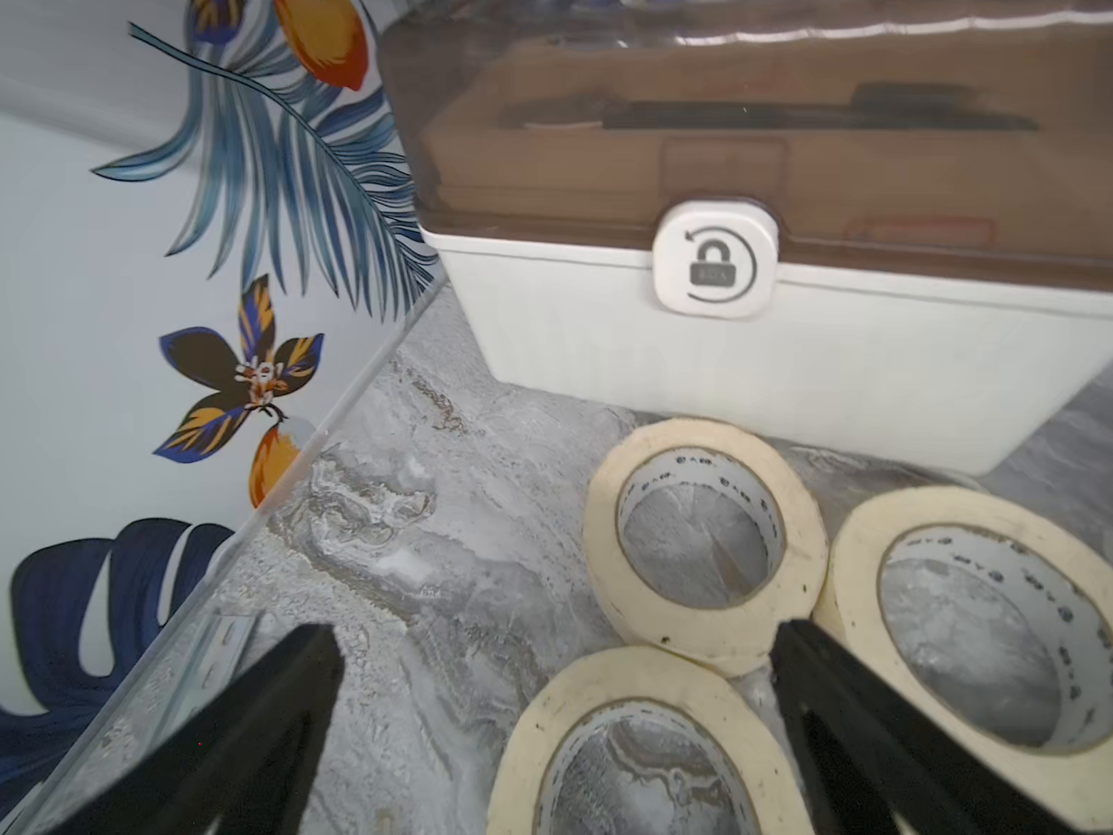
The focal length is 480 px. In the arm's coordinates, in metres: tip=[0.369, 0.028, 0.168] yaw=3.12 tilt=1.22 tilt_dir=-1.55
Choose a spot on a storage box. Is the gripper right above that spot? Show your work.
Storage box: at (987, 159)
Where the gripper would land: (601, 765)
Offset right in the picture ≈ 0.148 m
Offset up in the picture ≈ 0.132 m
Picture right, in the arm's axes = (cos(yaw), sin(yaw)) = (cos(3.12), sin(3.12)) = (-1.000, 0.022)
Picture up, in the arm's axes = (-sin(yaw), cos(yaw)) = (-0.022, -1.000)
Move = offset right * picture right + offset up * picture up = 0.148 * (-1.000, 0.022) + 0.132 * (-0.022, -1.000) = (-0.151, -0.129) m
New position = tip + move = (0.369, 0.028) + (-0.151, -0.129) = (0.218, -0.101) m
Distance to move = sqrt((-0.151)^2 + (-0.129)^2) = 0.199 m
Lined up (within 0.02 m)? 0.199 >= 0.02, so no
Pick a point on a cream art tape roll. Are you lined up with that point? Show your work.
Cream art tape roll: at (677, 450)
Where the gripper would land: (601, 765)
Offset right in the picture ≈ 0.053 m
Offset up in the picture ≈ 0.127 m
Picture right, in the arm's axes = (cos(yaw), sin(yaw)) = (cos(3.12), sin(3.12)) = (-1.000, 0.022)
Picture up, in the arm's axes = (-sin(yaw), cos(yaw)) = (-0.022, -1.000)
Move = offset right * picture right + offset up * picture up = 0.053 * (-1.000, 0.022) + 0.127 * (-0.022, -1.000) = (-0.056, -0.126) m
New position = tip + move = (0.369, 0.028) + (-0.056, -0.126) = (0.313, -0.098) m
Distance to move = sqrt((-0.056)^2 + (-0.126)^2) = 0.138 m
Lined up (within 0.02 m)? 0.138 >= 0.02, so no
